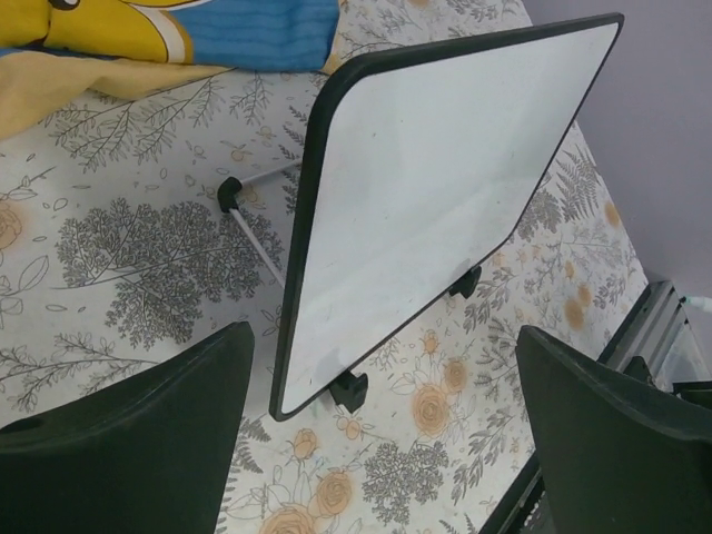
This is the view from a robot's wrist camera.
As the crow flies, point (230, 246) to the blue Pikachu cloth at (87, 45) is 13.6 cm.
The estimated depth of the blue Pikachu cloth at (87, 45) from the camera is 27.8 cm.
Along the camera's viewing axis, point (437, 260) is 32.2 cm out.
Along the camera's viewing axis, the whiteboard at (432, 189) is 24.1 cm out.
